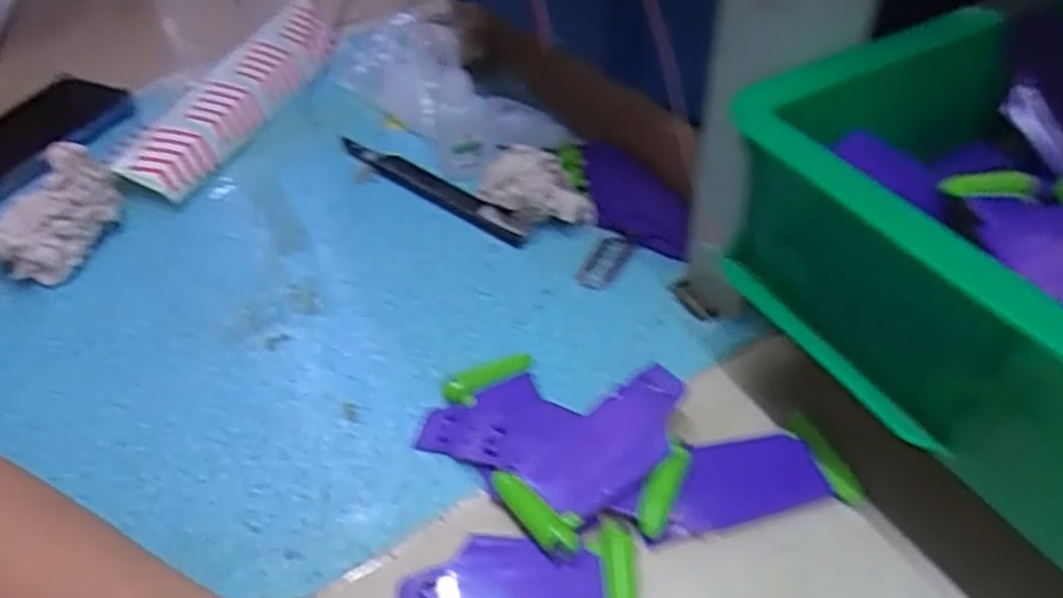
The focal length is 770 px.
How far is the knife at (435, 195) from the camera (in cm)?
47.3
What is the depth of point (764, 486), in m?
0.310
